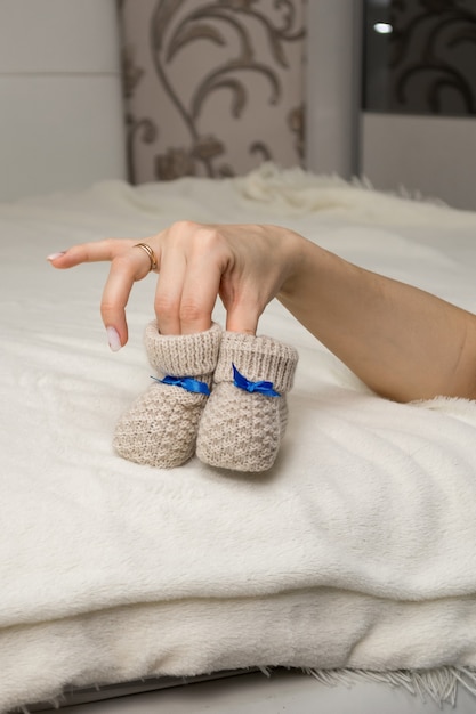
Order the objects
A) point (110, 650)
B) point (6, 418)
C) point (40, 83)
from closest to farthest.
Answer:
point (110, 650)
point (6, 418)
point (40, 83)

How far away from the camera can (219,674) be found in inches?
25.1

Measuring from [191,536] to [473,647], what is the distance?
221mm

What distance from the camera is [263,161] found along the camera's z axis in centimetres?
317

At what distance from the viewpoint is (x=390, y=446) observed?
2.38 ft

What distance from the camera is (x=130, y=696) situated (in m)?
0.63

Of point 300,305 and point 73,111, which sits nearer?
point 300,305

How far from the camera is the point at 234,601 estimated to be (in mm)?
615

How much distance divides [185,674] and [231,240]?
1.03 feet

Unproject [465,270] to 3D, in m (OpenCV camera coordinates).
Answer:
(0.34, -0.13, 1.37)

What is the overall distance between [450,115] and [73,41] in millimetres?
1155

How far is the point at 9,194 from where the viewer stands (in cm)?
278

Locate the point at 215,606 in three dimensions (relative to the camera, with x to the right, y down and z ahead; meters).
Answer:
(-0.02, 0.17, 0.61)

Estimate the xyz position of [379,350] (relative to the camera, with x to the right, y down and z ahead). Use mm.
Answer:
(130, -6, 840)

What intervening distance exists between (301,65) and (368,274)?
2417mm

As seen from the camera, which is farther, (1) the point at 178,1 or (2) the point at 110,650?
(1) the point at 178,1

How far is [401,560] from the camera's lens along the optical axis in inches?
26.0

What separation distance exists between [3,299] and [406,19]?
72.5 inches

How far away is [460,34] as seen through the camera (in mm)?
2373

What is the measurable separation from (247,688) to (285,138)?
270 cm

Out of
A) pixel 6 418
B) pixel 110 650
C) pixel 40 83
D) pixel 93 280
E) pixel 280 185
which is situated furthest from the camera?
pixel 40 83

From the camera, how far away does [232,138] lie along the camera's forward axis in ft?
10.3
